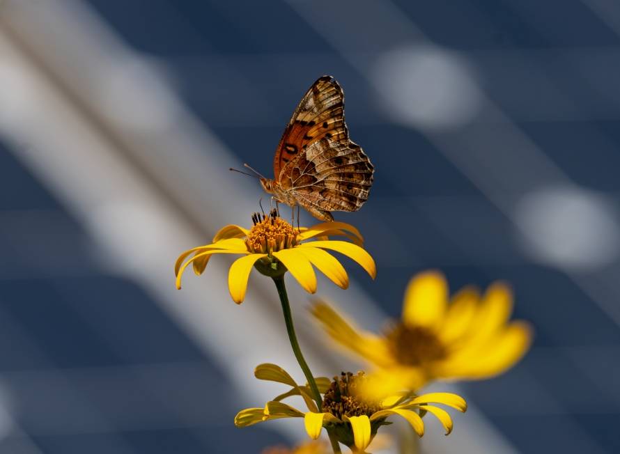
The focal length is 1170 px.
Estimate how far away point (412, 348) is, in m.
0.290
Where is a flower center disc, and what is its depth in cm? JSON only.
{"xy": [415, 345], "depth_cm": 29.3}
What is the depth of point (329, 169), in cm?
38.2
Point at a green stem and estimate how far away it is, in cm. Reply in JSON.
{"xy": [293, 338], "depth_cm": 29.5}
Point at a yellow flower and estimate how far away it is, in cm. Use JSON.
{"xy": [437, 333], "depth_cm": 29.8}
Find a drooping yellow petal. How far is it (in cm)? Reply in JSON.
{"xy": [495, 353], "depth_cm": 26.3}
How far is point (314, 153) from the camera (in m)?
0.383
